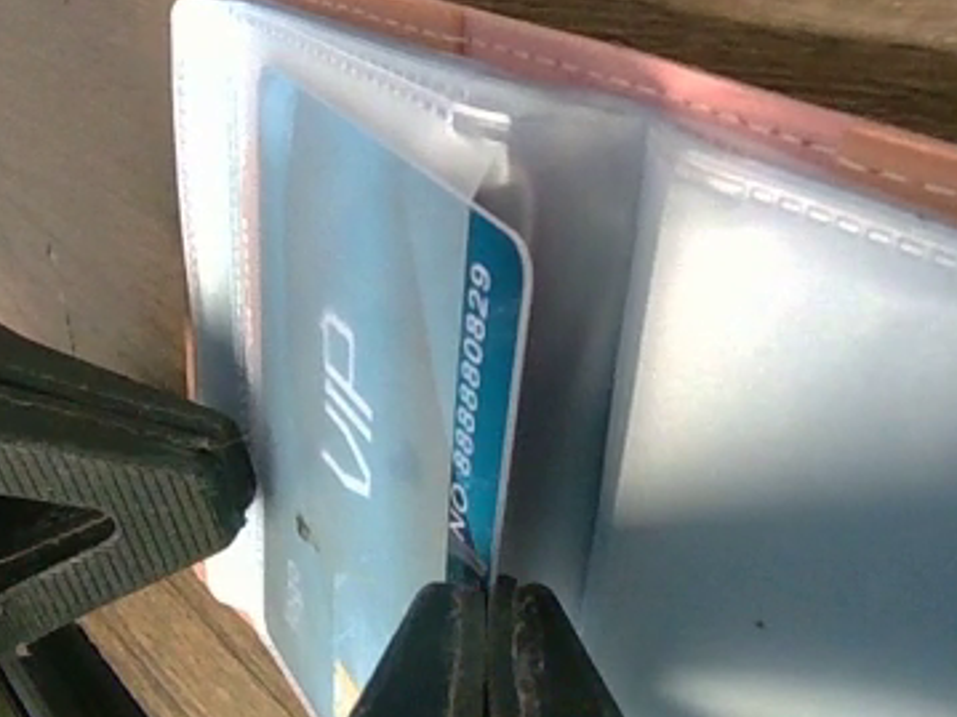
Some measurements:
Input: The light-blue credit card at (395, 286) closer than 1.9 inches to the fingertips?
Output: yes
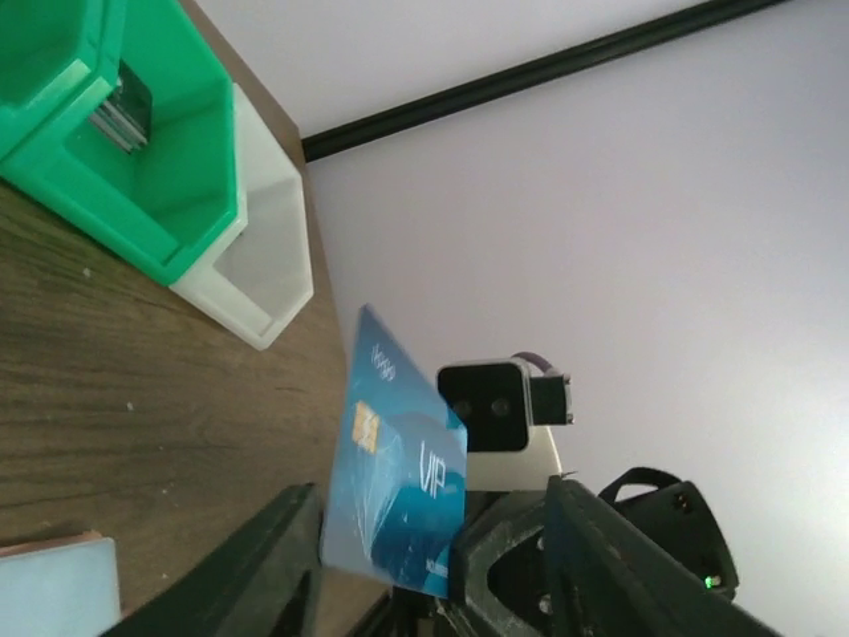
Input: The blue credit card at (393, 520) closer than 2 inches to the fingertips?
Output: yes
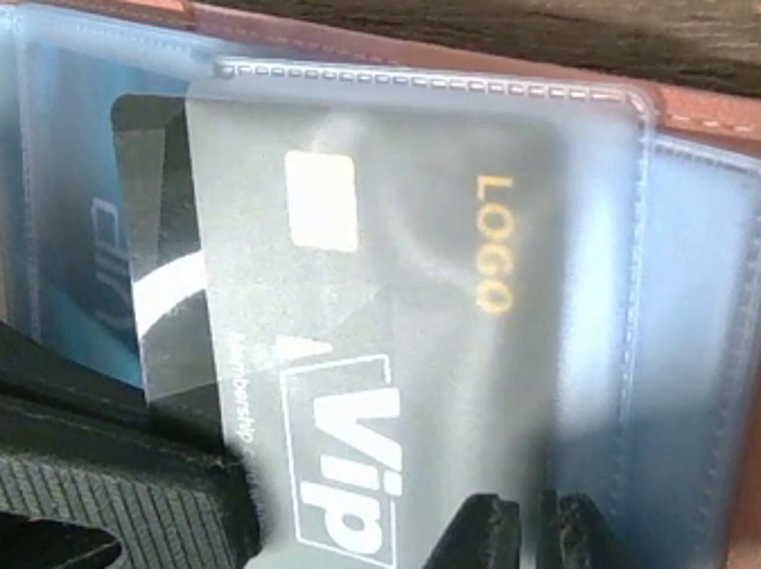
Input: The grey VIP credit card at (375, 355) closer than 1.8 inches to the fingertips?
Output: yes
